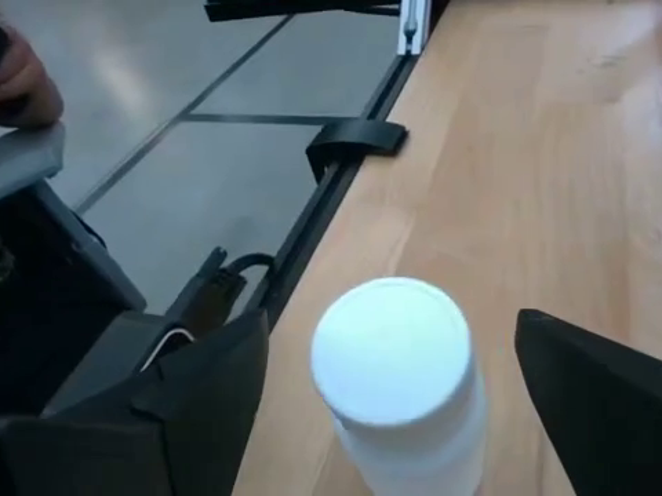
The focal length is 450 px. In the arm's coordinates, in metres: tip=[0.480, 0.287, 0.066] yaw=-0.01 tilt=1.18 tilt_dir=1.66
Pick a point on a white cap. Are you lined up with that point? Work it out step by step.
White cap: pixel (392, 364)
Where the gripper would land if lowered vertically: (389, 325)
Gap right in the picture ≈ 0.001 m
Gap up in the picture ≈ -0.016 m
Picture right, in the arm's axes = (cos(yaw), sin(yaw)) = (cos(-0.01), sin(-0.01)) = (1.000, -0.010)
Picture up, in the arm's axes = (-sin(yaw), cos(yaw)) = (0.010, 1.000)
Move = gap right · picture right + gap up · picture up = 0.001 · (1.000, -0.010) + (-0.016) · (0.010, 1.000) = (0.001, -0.016) m
New position = tip + move = (0.480, 0.287) + (0.001, -0.016) = (0.481, 0.271) m
Distance to move = √(0.001² + (-0.016)²) = 0.016 m
Lined up (within 0.02 m)? 0.016 < 0.02, so yes
